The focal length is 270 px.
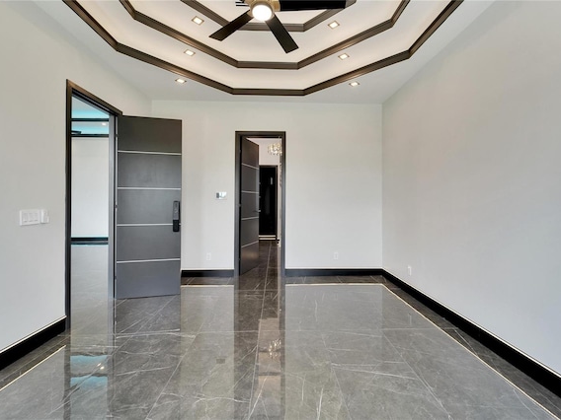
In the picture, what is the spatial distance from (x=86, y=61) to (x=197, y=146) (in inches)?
71.0

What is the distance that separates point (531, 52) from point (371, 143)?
271 centimetres

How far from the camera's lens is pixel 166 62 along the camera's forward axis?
3390 mm

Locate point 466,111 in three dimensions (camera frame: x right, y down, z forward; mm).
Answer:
(1772, -935, 2524)

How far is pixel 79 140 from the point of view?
25.1 feet

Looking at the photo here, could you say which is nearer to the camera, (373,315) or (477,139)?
(477,139)

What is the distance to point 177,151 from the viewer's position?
12.3ft

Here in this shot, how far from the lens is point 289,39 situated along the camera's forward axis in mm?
2488

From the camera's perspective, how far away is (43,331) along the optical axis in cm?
247

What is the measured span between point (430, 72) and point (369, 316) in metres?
2.89

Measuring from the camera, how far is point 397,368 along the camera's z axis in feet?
6.59

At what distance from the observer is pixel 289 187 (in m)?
4.58

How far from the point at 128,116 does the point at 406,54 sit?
347cm

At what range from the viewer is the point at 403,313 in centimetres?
303

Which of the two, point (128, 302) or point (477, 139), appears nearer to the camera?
point (477, 139)

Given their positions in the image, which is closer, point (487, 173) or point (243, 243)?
point (487, 173)

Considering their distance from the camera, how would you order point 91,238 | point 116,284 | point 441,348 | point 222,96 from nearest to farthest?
point 441,348, point 116,284, point 222,96, point 91,238

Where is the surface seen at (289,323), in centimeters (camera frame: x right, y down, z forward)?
(10, 117, 279)

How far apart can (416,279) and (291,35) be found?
11.0ft

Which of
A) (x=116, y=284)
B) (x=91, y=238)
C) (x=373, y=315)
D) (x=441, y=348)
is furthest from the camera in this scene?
(x=91, y=238)

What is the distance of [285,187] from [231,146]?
114cm

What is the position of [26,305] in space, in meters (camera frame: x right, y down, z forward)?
(-2.08, 0.78, 2.31)

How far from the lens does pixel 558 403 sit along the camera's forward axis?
161 cm
